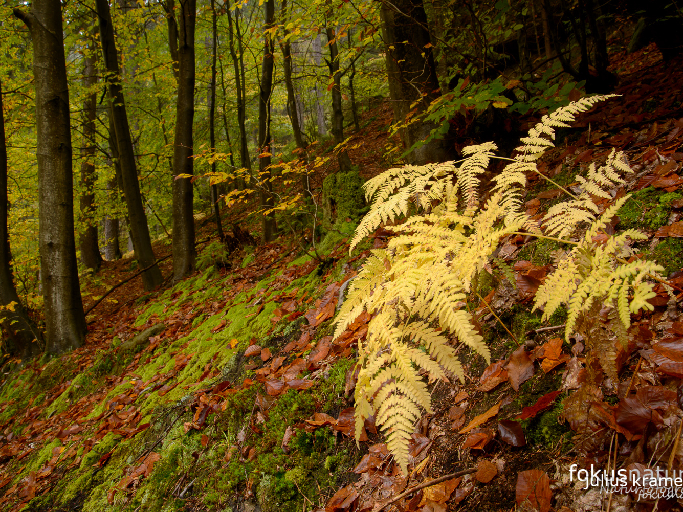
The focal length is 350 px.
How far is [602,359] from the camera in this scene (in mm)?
1097

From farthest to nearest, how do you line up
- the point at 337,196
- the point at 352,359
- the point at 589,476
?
1. the point at 337,196
2. the point at 352,359
3. the point at 589,476

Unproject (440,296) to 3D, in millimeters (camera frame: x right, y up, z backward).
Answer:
(305, -125, -1081)

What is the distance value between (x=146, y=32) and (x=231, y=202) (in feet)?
37.9

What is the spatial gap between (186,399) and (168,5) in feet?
30.8

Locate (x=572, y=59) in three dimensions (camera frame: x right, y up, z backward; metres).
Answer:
(3.03, 2.58, -4.58)

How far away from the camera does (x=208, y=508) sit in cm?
208

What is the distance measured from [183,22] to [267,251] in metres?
4.90

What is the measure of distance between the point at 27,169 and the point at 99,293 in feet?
14.7

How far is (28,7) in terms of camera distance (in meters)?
5.85

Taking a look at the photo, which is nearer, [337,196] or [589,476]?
[589,476]

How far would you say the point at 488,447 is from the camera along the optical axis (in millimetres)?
1385

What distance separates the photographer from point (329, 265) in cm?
390

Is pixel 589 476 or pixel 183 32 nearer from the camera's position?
pixel 589 476

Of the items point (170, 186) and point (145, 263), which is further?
point (170, 186)

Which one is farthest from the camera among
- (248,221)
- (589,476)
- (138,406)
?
(248,221)

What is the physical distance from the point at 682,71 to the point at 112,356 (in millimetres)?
7252

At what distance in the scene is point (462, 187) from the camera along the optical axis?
1503mm

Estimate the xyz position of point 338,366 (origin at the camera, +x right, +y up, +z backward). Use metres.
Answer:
(-0.02, -0.74, -2.33)

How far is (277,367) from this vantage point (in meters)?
2.79

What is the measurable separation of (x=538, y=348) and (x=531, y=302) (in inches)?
12.8

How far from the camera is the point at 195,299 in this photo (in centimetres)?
589

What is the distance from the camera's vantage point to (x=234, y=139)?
1358 cm
